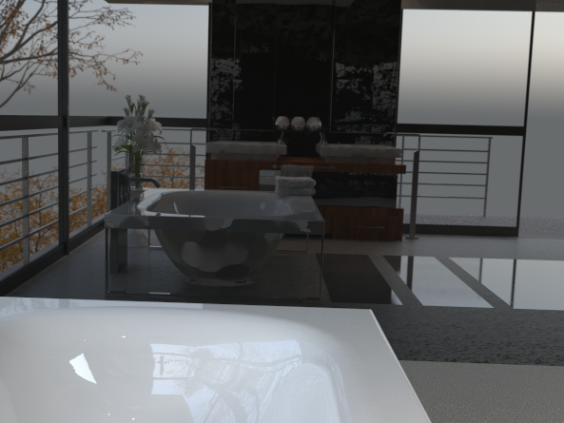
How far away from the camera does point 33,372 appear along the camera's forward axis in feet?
7.87

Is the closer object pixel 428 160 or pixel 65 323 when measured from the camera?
pixel 65 323

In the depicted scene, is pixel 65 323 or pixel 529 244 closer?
pixel 65 323

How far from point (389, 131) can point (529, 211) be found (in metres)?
0.73

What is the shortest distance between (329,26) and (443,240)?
1.10 meters

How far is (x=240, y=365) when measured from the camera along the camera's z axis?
2.48m

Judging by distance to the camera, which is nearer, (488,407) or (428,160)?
(488,407)

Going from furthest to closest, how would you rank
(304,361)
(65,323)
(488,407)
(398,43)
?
(398,43), (488,407), (65,323), (304,361)

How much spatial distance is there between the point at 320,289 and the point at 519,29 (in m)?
1.44

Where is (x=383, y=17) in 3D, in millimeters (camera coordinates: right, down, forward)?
(445, -853, 3780)

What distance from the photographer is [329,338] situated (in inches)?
92.3

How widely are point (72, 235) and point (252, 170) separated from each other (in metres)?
0.89

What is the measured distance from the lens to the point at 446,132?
12.6ft

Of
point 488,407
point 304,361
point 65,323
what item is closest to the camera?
point 304,361

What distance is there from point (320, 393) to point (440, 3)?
2.24 m

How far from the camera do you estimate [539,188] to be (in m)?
3.87

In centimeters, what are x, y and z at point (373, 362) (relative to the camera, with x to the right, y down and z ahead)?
(23, 38, 212)

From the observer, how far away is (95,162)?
383cm

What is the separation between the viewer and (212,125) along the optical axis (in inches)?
150

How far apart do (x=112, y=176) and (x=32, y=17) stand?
79 cm

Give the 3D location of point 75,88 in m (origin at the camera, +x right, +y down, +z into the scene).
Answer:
(-0.93, -0.56, 3.79)

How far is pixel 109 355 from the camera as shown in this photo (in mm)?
2514

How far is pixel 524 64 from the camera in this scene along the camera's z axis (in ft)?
12.5
